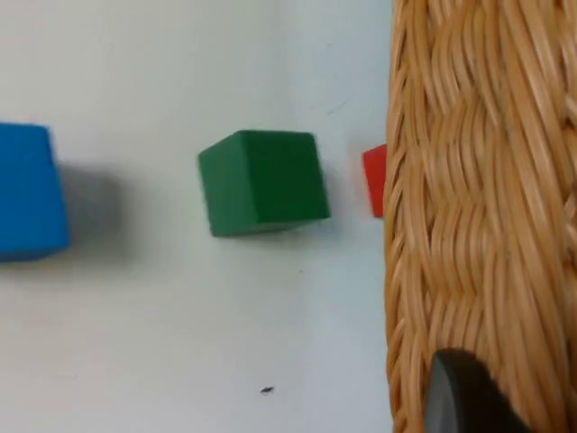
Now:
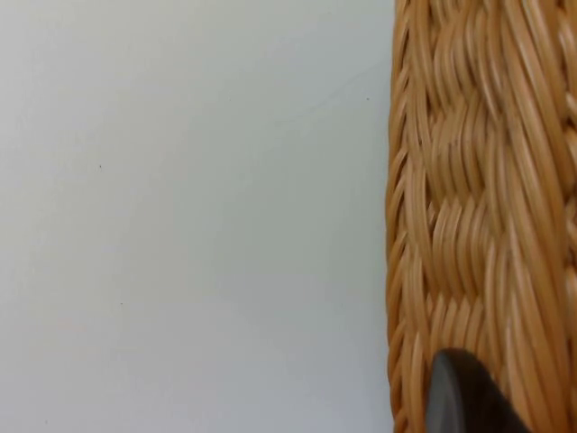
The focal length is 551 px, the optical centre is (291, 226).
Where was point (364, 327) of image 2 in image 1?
out of view
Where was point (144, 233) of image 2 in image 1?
out of view
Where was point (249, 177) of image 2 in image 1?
out of view
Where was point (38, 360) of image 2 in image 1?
out of view
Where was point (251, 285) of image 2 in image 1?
out of view
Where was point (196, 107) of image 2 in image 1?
out of view
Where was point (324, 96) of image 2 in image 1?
out of view
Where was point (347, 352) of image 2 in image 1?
out of view
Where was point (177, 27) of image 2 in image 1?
out of view
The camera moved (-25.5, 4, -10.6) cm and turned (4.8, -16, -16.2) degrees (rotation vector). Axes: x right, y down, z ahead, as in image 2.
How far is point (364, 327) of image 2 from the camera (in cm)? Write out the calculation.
In image 1: out of view, so can't triangulate
Depth by eye: about 31.5 cm
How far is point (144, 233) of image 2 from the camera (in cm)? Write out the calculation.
In image 1: out of view, so can't triangulate
Depth by eye: about 27.5 cm
